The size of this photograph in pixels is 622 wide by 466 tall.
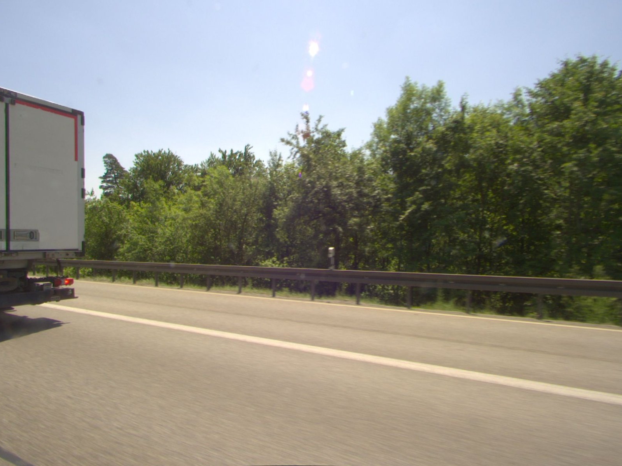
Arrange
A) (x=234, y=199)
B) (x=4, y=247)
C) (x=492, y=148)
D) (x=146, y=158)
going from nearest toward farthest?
(x=4, y=247) < (x=492, y=148) < (x=234, y=199) < (x=146, y=158)

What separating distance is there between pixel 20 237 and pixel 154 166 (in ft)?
173

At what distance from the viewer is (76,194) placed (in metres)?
6.83

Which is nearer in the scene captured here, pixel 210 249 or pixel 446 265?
pixel 446 265

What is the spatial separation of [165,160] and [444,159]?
160 feet

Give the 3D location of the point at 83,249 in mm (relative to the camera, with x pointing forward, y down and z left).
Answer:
(6848, 284, 4223)

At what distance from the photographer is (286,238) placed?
21.6 meters

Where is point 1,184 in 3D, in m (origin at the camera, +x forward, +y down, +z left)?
(5.79, -0.74, 4.90)

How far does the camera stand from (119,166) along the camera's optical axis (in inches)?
2745

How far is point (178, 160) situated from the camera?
5971 centimetres

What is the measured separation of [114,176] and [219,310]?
71399mm

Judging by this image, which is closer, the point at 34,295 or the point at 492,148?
the point at 34,295

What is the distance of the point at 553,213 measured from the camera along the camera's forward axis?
52.2 ft

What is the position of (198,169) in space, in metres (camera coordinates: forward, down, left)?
(58.76, -9.45, 17.61)

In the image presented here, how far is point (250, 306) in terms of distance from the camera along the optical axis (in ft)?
29.4

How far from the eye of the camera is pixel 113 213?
27.7 m

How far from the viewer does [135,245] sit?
2574 centimetres

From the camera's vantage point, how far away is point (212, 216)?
23664 millimetres

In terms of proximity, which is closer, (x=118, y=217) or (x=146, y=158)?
(x=118, y=217)

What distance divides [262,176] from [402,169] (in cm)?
991

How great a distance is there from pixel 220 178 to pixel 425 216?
14.4 m

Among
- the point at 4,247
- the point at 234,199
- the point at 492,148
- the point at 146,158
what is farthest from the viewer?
the point at 146,158

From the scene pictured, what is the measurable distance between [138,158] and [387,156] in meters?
50.0
